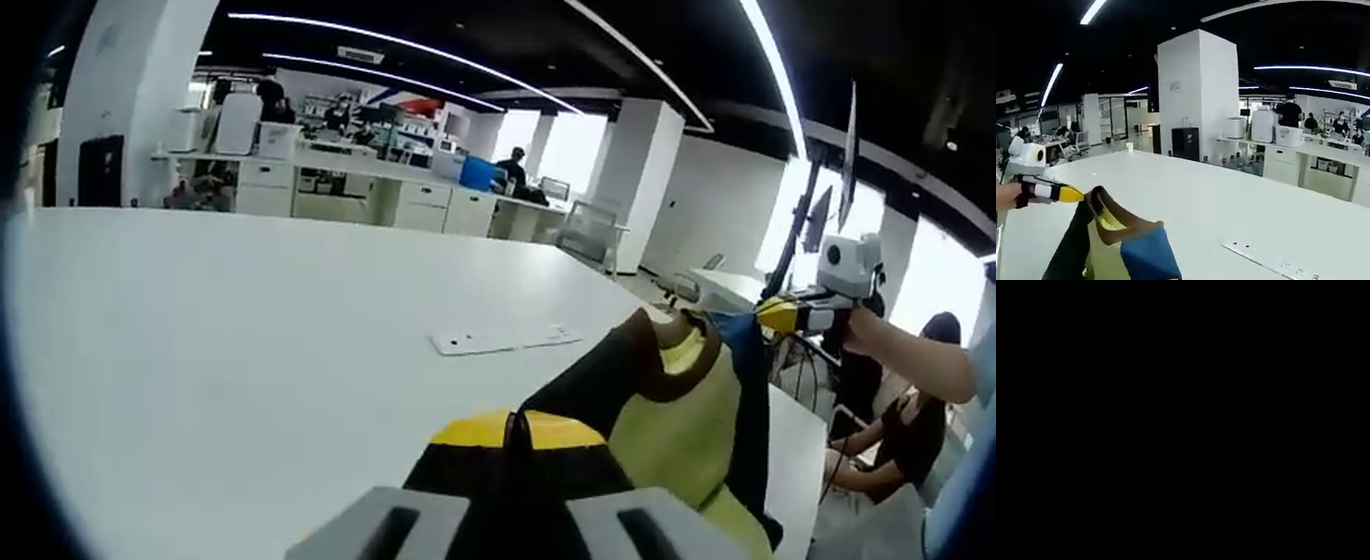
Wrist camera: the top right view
I'd like the distance from the camera to the white pillar located at (x=1196, y=98).
Approximately 2.85 m.
0.2 m: is the flat white strip located at (x=1276, y=266) farther than that from the camera?
Yes.
Estimate how far the flat white strip located at (x=1276, y=266) lies from the white pillar located at (x=1196, y=98) in the physical scene.
Straight line: 2.66 m.
The spot at (x=1187, y=57) — depth?
2.92 m or so.
Calculate the distance from the spot at (x=1216, y=168) to the spot at (x=1187, y=57).
Roughly 2.33 m in a straight line.
Is the spot at (x=1315, y=206) further away from the camera than the spot at (x=1216, y=168)?
No.
